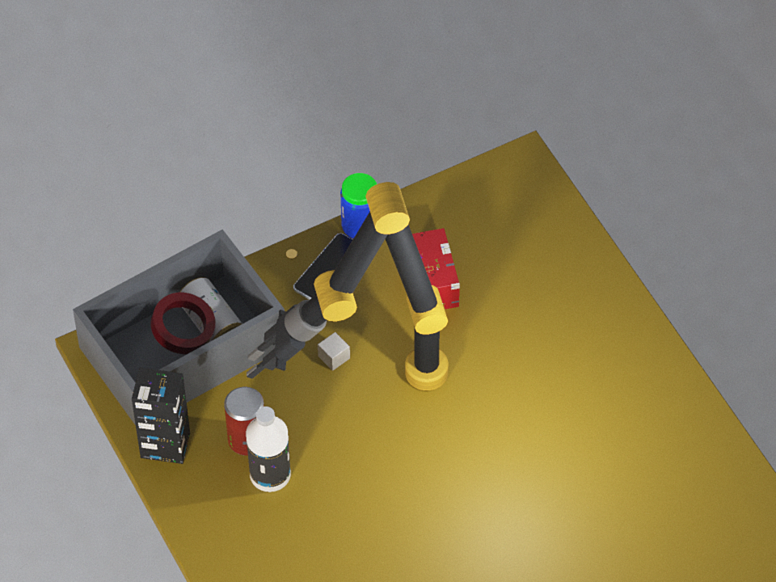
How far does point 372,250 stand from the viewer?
464.6 cm

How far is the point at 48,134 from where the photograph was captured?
6299mm

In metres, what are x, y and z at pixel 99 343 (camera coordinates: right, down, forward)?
(-0.488, 0.089, 4.957)

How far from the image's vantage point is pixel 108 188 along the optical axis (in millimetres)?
6217

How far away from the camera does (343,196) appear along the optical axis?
5138mm

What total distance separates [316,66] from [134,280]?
4.831 ft

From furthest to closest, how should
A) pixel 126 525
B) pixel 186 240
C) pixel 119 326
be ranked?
pixel 186 240, pixel 126 525, pixel 119 326

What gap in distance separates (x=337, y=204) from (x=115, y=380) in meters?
1.312

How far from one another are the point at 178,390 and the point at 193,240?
134.9cm

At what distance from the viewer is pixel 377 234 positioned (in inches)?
182.21

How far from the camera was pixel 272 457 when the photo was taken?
4.839m

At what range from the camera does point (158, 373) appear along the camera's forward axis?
4837 millimetres

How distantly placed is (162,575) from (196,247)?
895 millimetres

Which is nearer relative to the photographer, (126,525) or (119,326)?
(119,326)

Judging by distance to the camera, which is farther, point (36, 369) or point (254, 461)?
point (36, 369)

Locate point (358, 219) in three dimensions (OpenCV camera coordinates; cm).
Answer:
(-5.2, -12.6, 516.2)

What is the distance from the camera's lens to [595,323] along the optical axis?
5115 millimetres

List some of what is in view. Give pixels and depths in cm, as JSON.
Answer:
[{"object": "jar", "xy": [355, 201], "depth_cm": 512.4}, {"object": "can", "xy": [241, 415], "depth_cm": 487.2}]
